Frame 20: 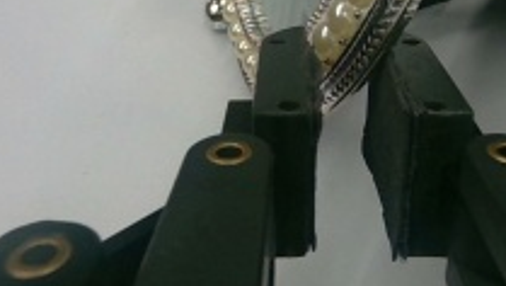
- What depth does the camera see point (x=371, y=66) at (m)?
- around 0.091 meters
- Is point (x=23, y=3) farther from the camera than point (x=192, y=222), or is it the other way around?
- point (x=23, y=3)
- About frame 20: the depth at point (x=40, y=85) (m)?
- around 0.194 meters
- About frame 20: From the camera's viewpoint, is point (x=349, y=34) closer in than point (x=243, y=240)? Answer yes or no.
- no
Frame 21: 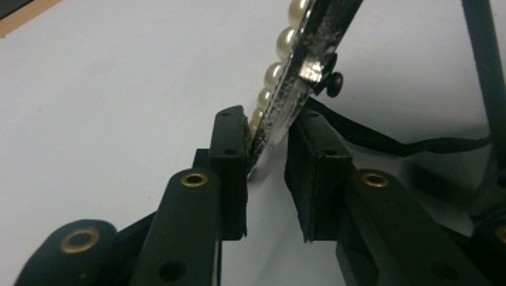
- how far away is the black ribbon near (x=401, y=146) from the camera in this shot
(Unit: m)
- around 0.153 meters
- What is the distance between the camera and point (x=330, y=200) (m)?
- around 0.085 meters
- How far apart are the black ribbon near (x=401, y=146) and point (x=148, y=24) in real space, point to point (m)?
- around 0.222 meters
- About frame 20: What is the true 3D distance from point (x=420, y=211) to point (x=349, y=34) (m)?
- around 0.033 meters
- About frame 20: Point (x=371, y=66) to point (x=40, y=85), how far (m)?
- around 0.142 meters
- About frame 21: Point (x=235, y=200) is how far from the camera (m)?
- around 0.084 meters
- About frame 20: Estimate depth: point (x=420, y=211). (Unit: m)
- around 0.083 meters
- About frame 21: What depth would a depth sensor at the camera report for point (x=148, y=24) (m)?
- around 0.262 meters
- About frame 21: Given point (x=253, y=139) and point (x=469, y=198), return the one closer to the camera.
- point (x=253, y=139)
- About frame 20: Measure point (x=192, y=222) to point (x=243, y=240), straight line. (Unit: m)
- around 0.007 meters
